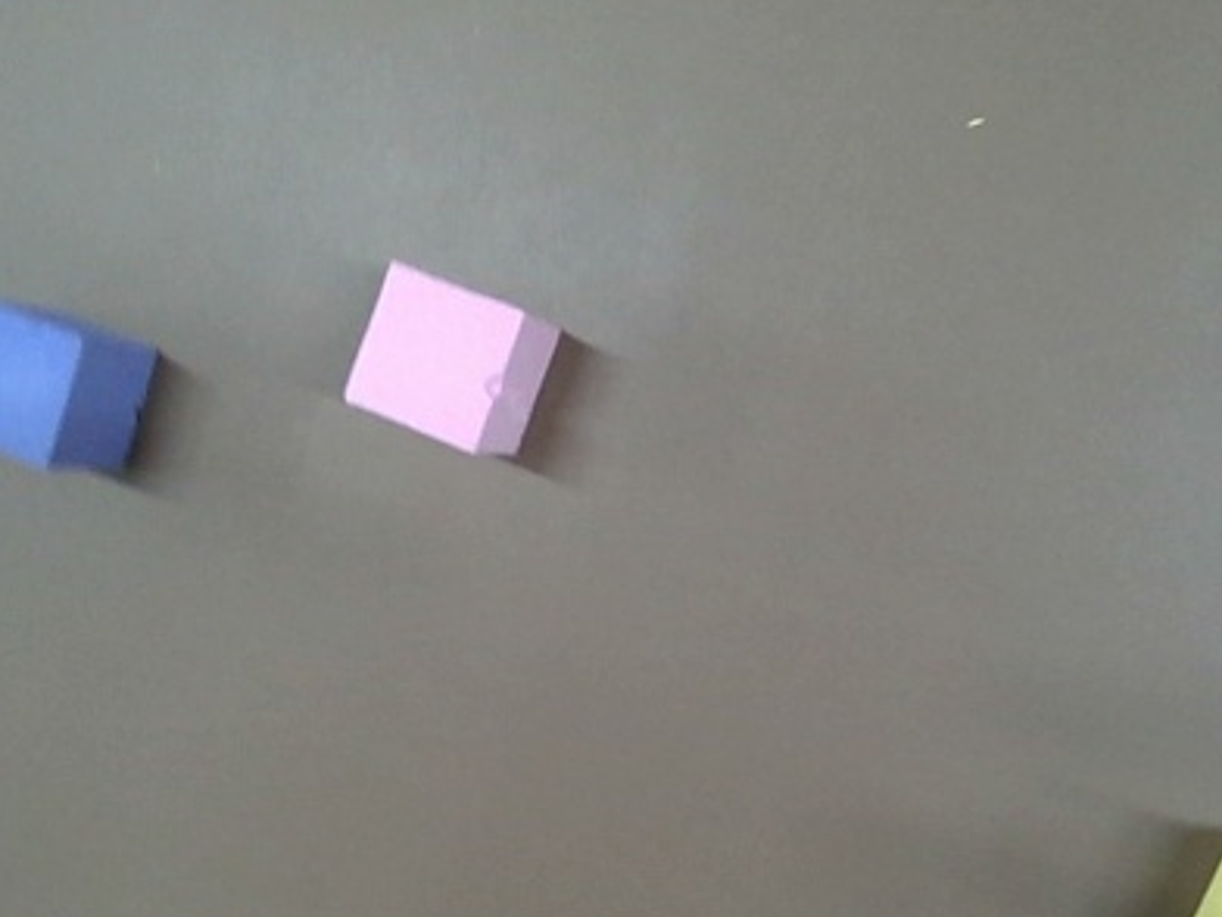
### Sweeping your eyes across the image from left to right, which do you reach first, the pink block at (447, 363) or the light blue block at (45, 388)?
The light blue block

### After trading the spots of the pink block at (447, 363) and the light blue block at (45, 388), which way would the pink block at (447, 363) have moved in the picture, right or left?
Left

